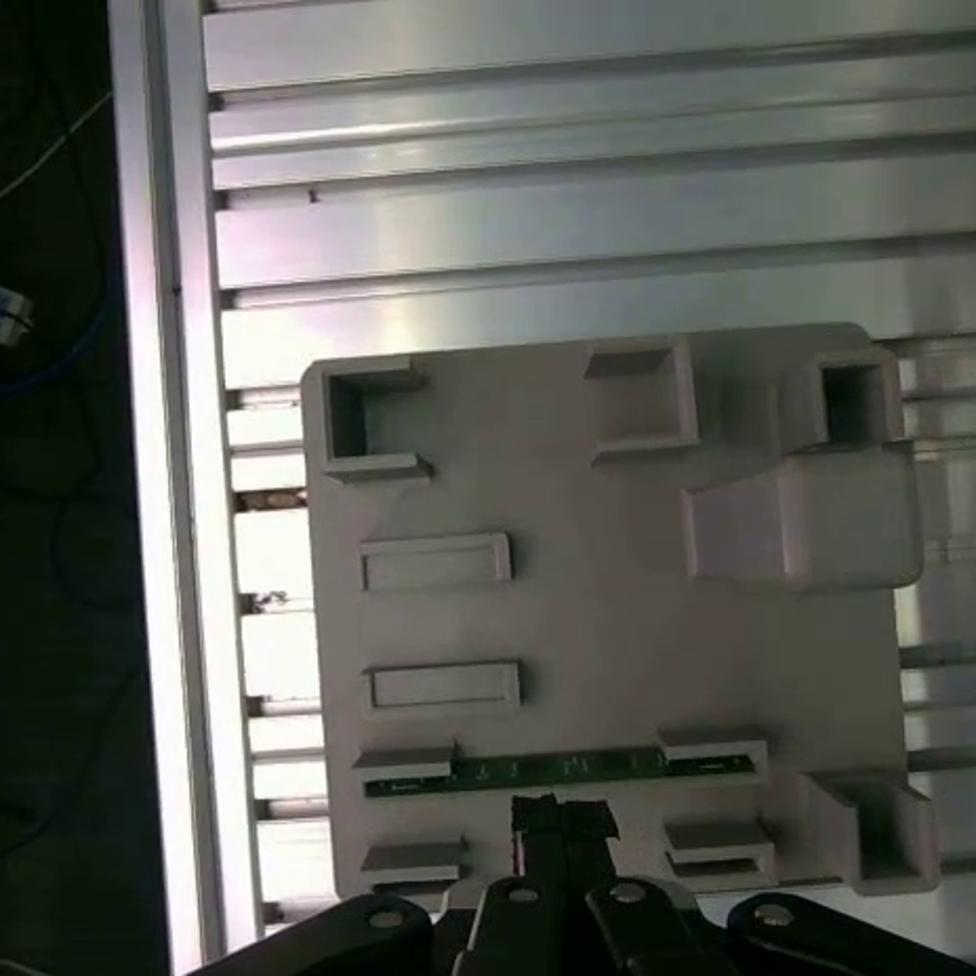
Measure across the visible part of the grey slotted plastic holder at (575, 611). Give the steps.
Actual size ≈ 21.8 cm
Edge pixels: (318, 638), (894, 606)
Apparent size = √((894 − 318)² + (638 − 606)²) = 577 px
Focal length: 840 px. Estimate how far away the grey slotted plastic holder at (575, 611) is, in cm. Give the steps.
Depth = focal length × actual size / apparent size = 840 × 21.8 / 577 = 31.7 cm
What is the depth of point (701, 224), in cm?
32.3
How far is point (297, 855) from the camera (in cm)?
32.0
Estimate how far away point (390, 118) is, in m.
0.327
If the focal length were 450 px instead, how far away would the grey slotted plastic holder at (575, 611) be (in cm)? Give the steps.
Depth = focal length × actual size / apparent size = 450 × 21.8 / 577 = 17.0 cm
